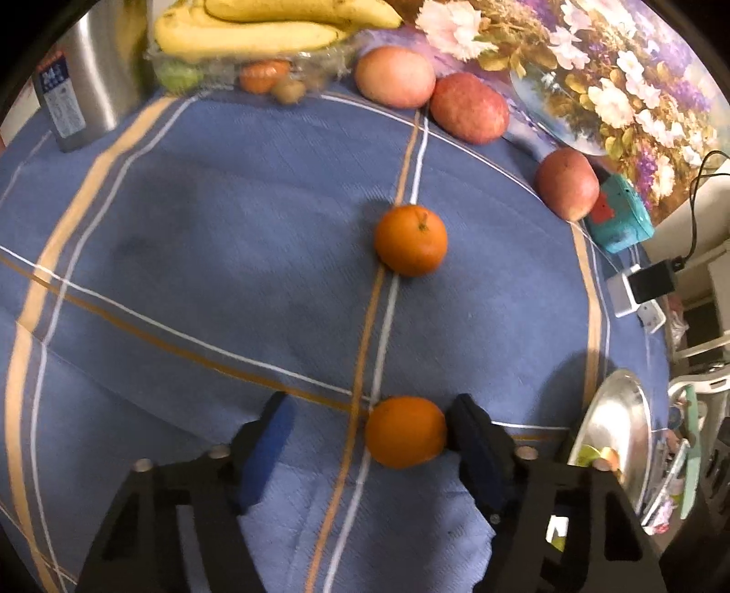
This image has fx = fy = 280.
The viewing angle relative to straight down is 25°.
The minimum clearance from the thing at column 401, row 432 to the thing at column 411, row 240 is 63 mm.
